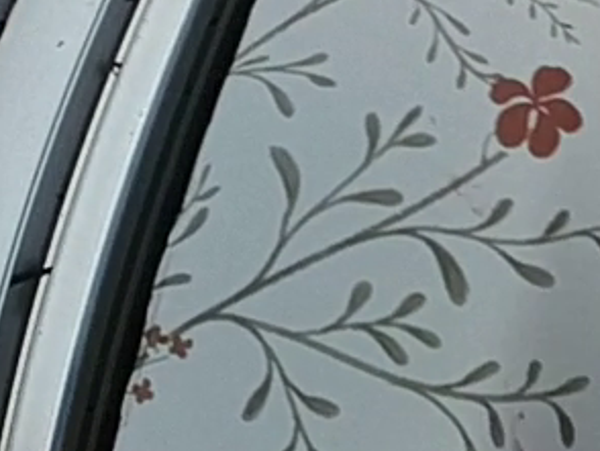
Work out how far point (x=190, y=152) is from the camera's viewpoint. 5.0 in.
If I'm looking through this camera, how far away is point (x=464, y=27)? 5.0 in.
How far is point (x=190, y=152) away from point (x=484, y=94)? 2.2 in.
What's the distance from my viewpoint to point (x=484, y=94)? 4.9 in.
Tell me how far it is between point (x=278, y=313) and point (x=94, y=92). 2.2 in.
